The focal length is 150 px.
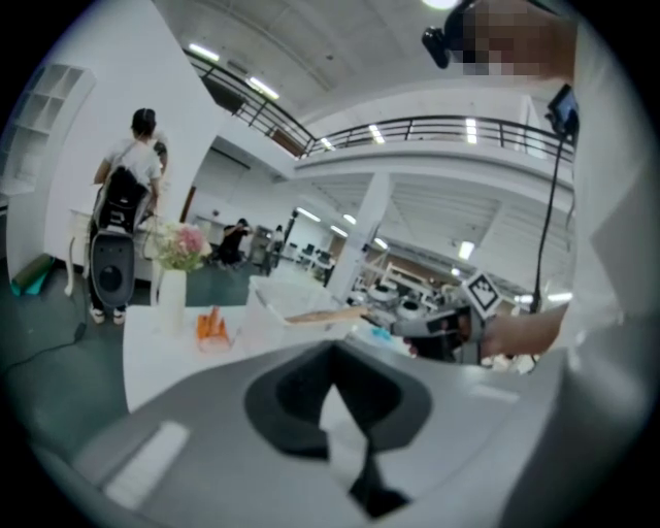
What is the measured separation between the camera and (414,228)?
3.720 metres

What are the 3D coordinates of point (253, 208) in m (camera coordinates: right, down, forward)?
(-2.118, -1.484, 3.814)

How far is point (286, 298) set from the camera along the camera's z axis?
1.987ft

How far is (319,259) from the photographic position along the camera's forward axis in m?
5.365

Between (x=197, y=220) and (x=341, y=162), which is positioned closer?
(x=341, y=162)

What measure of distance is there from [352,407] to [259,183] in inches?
183.39

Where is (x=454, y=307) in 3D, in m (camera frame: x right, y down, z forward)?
(0.198, 0.072, 0.208)

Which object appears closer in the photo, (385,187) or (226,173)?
(385,187)

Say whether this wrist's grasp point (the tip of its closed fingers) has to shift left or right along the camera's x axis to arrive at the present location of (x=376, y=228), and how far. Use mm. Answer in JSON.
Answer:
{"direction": "right", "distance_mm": 565}

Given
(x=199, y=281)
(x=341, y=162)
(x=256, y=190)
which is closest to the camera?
(x=199, y=281)

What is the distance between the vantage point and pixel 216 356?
1.108 feet

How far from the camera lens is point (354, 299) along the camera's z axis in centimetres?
195.6

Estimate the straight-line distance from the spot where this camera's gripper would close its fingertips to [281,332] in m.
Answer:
0.267

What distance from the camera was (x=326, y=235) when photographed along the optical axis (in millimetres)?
5324

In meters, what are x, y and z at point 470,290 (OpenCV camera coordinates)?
(0.219, 0.042, 0.195)

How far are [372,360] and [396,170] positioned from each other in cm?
220.5

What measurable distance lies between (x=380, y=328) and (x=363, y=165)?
2.423 metres

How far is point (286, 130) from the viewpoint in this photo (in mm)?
2854

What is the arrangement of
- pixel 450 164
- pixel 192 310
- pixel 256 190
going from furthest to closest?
pixel 256 190 > pixel 450 164 > pixel 192 310

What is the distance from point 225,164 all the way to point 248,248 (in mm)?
2280

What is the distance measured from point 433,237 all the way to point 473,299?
152.05 inches

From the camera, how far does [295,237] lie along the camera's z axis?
5086 millimetres

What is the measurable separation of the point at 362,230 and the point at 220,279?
2392 millimetres

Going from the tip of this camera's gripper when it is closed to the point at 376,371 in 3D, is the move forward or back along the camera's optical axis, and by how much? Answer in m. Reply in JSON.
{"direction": "back", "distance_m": 0.044}

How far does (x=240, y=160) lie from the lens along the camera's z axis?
3.051m

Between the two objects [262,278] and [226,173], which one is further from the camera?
[226,173]

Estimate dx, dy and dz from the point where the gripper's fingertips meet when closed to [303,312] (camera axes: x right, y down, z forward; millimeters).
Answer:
(-138, 177, 590)
